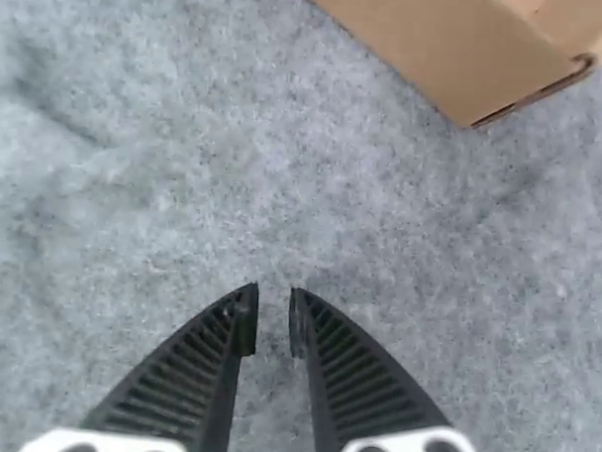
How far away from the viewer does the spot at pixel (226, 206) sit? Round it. 14 cm
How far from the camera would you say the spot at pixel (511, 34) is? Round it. 11 cm
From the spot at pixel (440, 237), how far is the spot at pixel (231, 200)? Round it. 7 cm
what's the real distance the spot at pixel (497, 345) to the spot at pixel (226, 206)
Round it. 10 cm
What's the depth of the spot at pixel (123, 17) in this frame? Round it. 14 cm
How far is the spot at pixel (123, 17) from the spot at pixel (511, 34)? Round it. 12 cm
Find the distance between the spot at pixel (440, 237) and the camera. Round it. 15 cm
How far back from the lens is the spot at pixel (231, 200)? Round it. 15 cm
